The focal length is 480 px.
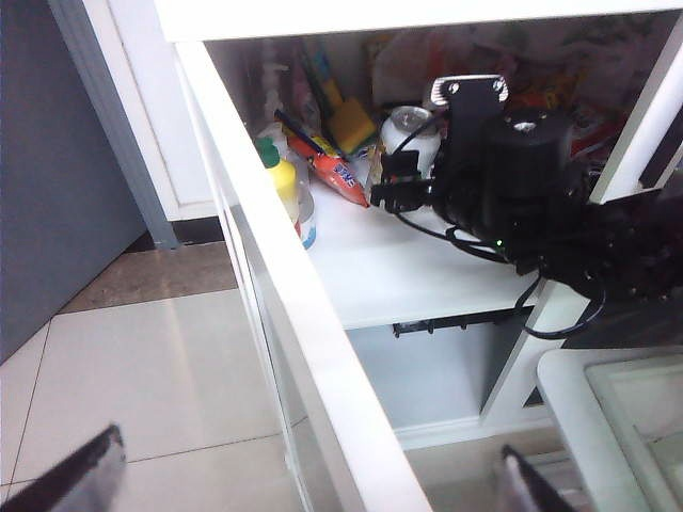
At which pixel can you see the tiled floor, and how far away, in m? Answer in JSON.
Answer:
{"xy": [140, 364], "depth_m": 1.243}

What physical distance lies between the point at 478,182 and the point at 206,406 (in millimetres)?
988

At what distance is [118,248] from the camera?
1.42 meters

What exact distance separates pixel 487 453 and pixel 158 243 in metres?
1.09

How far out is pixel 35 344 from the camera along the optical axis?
1279mm

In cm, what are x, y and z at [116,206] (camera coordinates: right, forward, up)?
(-64.9, 135.2, 14.2)

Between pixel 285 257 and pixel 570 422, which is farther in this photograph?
pixel 570 422

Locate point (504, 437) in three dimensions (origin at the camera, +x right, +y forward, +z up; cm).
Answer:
(34.3, 108.4, -40.3)

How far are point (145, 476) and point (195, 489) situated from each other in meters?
0.12

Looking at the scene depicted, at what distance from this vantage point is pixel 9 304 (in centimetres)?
116.9

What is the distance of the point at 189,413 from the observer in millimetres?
1153

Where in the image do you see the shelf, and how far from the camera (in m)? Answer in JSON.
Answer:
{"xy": [395, 272], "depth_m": 0.735}

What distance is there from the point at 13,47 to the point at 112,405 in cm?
80.1

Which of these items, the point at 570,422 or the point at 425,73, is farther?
the point at 425,73

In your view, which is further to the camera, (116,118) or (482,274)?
(116,118)

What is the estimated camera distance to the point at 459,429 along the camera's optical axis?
1.04m

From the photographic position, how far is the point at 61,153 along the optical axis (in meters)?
1.13

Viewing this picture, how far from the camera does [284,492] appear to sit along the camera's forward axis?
102.4cm

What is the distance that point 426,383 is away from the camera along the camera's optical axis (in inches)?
42.56
